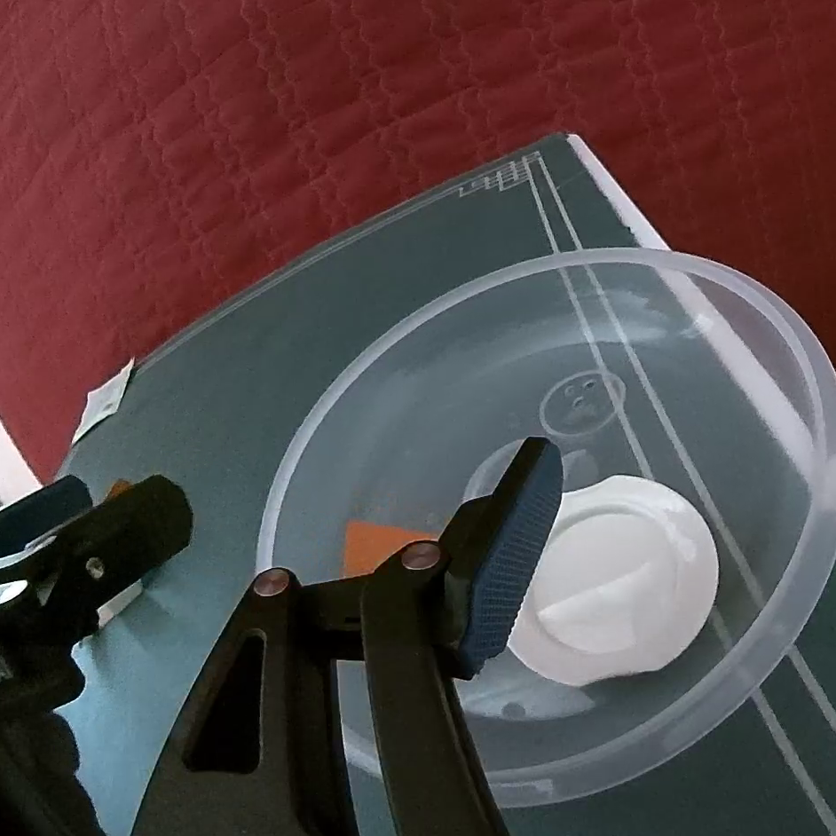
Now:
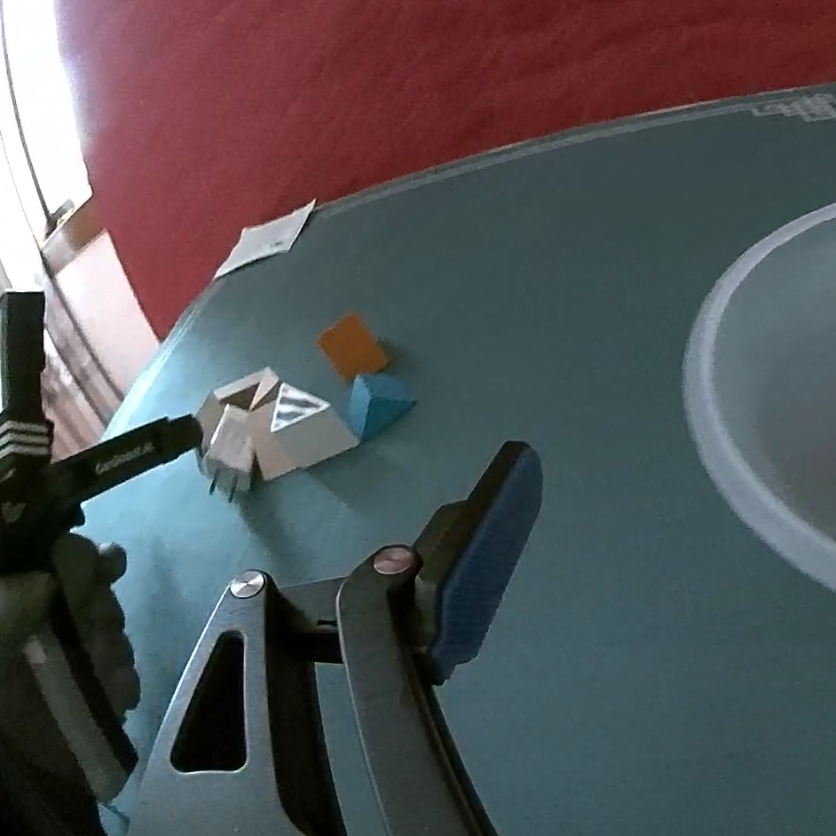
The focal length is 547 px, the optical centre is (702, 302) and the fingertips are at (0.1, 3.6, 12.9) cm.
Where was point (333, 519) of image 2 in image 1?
[135, 660]
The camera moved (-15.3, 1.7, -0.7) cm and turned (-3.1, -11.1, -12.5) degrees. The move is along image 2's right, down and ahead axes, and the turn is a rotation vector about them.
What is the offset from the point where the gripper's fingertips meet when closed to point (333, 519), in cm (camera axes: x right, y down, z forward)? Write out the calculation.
Same point in image 1: (135, 660)
Lens distortion: too large to triangulate
Depth by eye ≈ 19.8 cm
Right of the camera ≈ -17.3 cm
Down from the camera ≈ 10.1 cm
From the fingertips = (right, down, depth) - fingertips = (-17.3, 10.1, 19.8) - (0.1, 3.6, 12.9) = (-17.4, 6.5, 6.9) cm
Between the fingers? no
